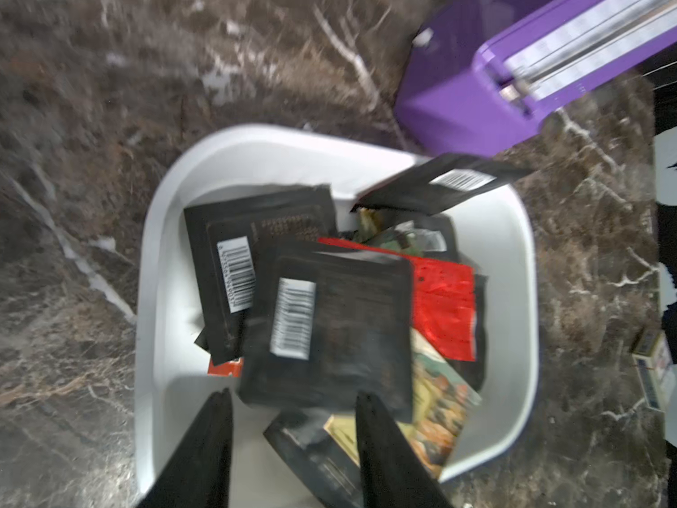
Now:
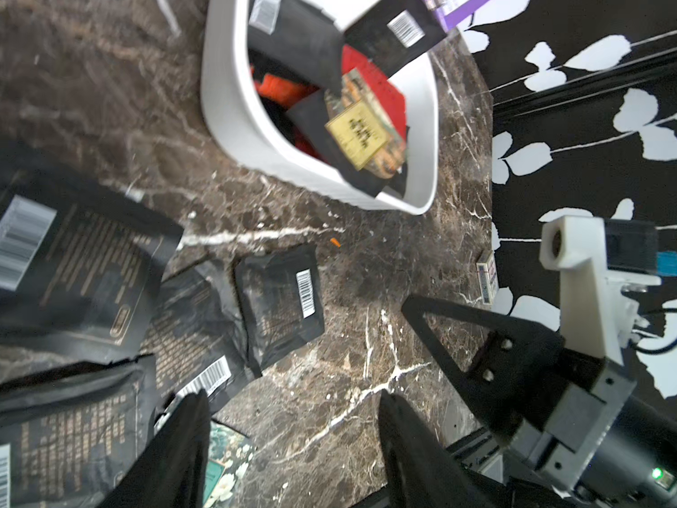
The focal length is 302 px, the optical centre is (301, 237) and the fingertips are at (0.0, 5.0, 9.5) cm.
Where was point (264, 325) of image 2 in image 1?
out of view
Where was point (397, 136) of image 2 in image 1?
[453, 377]
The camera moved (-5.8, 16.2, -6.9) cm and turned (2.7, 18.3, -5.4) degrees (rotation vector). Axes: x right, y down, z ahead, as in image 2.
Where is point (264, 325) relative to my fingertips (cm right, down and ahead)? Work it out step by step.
Same point in image 1: out of view, so can't triangulate
Depth by eye ≈ 22.4 cm
Right of the camera ≈ -2.7 cm
Down from the camera ≈ 6.1 cm
From the fingertips = (right, down, depth) − fingertips = (-2.7, 6.1, 22.4) − (0.0, 5.0, 9.5) = (-2.7, 1.1, 12.9) cm
Would the fingertips close on that exact spot? no
